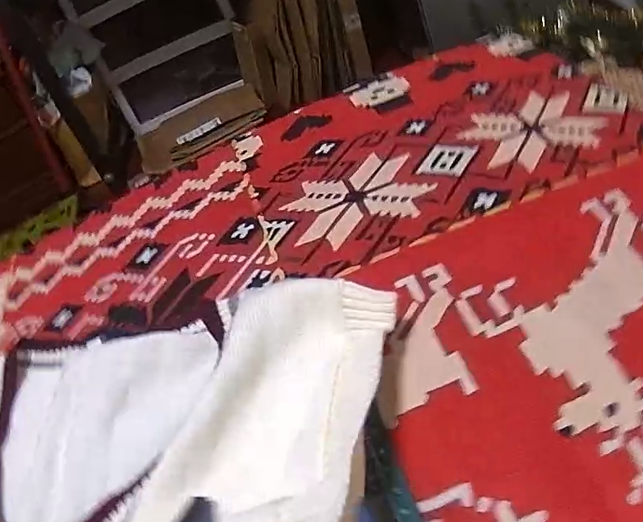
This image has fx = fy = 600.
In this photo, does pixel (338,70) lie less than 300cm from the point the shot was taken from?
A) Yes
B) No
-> A)
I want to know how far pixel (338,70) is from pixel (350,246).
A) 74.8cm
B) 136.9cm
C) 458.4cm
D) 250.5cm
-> B)
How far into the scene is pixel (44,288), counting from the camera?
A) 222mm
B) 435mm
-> B)
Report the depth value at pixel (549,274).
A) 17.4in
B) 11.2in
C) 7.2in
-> B)
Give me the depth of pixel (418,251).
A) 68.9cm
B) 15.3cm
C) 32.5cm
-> C)
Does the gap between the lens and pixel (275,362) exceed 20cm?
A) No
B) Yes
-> B)
